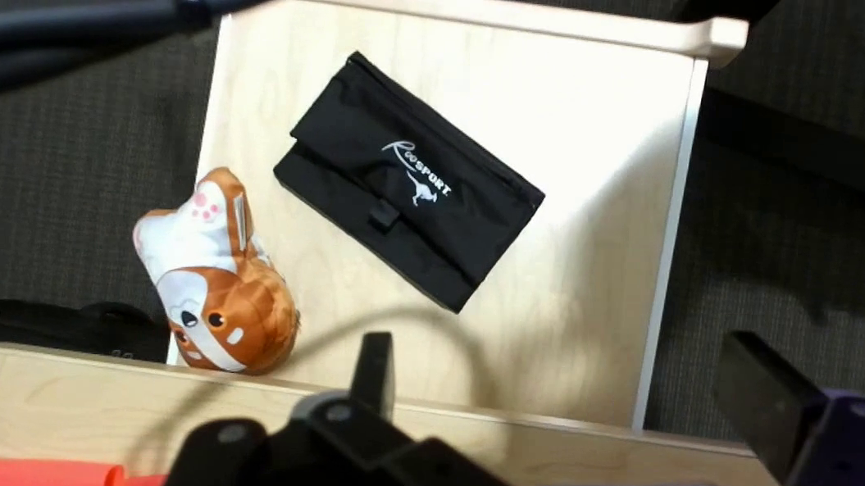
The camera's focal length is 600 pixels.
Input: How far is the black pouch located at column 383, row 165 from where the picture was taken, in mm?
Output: 412mm.
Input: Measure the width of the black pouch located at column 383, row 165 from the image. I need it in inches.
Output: 4.0in.
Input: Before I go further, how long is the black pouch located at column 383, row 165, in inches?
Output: 6.4in.
